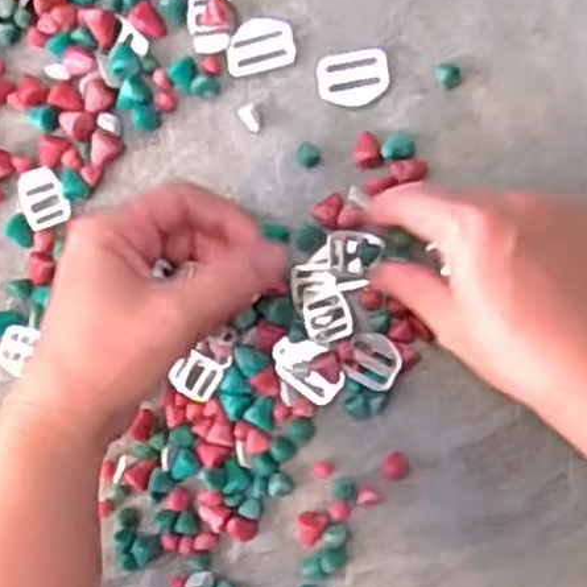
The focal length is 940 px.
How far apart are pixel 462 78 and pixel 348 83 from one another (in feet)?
0.174

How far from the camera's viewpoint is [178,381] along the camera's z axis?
1.514 ft

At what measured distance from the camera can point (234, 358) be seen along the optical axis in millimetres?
457

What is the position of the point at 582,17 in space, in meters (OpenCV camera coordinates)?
(0.131, -0.125, 0.427)

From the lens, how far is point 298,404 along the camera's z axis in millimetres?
454

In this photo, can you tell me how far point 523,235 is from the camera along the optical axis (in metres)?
0.353

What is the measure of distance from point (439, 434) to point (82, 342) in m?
0.173

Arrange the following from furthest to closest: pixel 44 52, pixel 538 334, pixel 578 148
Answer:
pixel 44 52
pixel 578 148
pixel 538 334

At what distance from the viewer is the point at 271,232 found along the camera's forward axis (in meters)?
0.457

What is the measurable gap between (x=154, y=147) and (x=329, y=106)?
8.8 cm

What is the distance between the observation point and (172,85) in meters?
0.465

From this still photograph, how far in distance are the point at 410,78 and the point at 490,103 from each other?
0.128ft

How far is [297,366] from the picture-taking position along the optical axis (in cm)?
45.0

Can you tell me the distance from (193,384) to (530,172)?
190mm

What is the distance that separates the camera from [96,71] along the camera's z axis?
0.471m

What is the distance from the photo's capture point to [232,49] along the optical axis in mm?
459

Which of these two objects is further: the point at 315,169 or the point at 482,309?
the point at 315,169

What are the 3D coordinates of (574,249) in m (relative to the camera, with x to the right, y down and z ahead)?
(0.108, -0.017, 0.358)

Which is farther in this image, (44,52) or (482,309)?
(44,52)

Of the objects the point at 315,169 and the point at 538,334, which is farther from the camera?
the point at 315,169

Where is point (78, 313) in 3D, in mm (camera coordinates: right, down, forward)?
(-81, 8, 367)

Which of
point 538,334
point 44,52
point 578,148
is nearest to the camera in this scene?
point 538,334

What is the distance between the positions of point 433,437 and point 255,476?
90mm
